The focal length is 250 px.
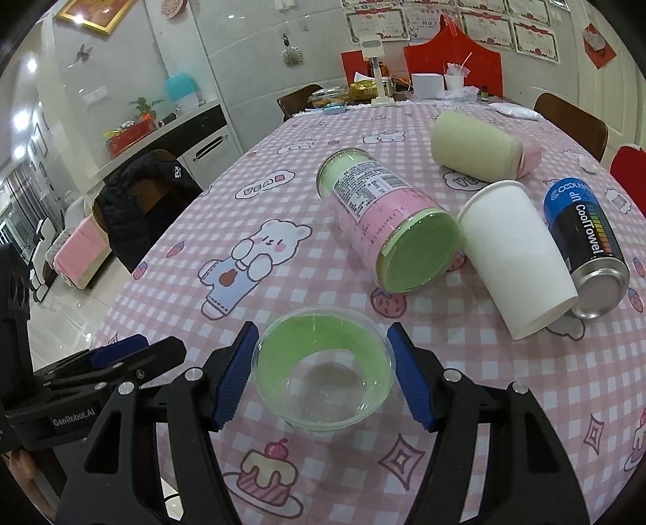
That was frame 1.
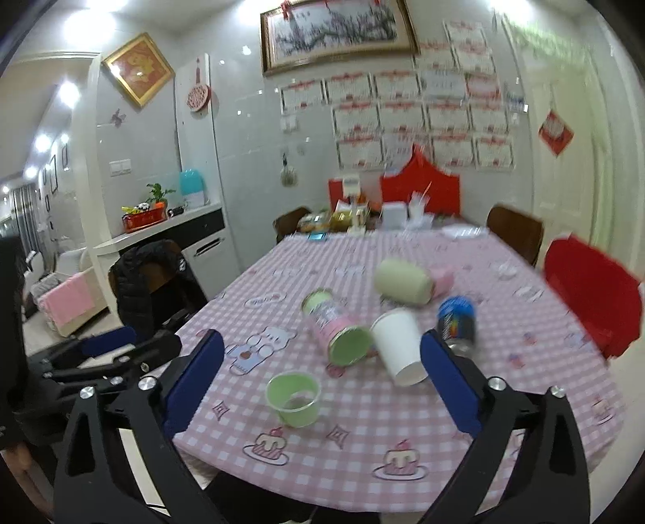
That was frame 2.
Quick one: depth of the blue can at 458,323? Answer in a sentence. From the viewpoint of this photo, the blue can at 458,323 is 28.5 cm away.
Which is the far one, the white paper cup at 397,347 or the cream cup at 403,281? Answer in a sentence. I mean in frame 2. As for the white paper cup at 397,347 and the cream cup at 403,281, the farther away is the cream cup.
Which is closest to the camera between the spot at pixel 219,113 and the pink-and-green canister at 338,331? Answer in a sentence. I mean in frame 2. Depth-wise, of the spot at pixel 219,113 and the pink-and-green canister at 338,331, the nearer is the pink-and-green canister at 338,331.
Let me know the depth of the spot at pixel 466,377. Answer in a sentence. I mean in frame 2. The spot at pixel 466,377 lies at roughly 7.2 cm from the camera.
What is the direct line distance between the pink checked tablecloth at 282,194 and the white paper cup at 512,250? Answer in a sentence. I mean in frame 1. Taking depth into account, the pink checked tablecloth at 282,194 and the white paper cup at 512,250 are 27.9 cm apart.
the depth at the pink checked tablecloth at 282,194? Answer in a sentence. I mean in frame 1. From where the picture was taken, the pink checked tablecloth at 282,194 is about 32.3 cm away.
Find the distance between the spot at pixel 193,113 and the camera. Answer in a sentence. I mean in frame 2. The picture puts the spot at pixel 193,113 at a depth of 137.8 cm.
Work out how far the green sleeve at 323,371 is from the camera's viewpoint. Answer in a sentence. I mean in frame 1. The camera is separated from the green sleeve at 323,371 by 14.8 cm.
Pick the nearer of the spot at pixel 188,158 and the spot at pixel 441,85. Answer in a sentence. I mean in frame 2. Of the spot at pixel 188,158 and the spot at pixel 441,85, the camera is closer to the spot at pixel 441,85.
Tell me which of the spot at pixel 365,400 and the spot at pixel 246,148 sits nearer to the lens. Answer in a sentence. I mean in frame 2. Of the spot at pixel 365,400 and the spot at pixel 246,148, the lower depth value goes to the spot at pixel 365,400.
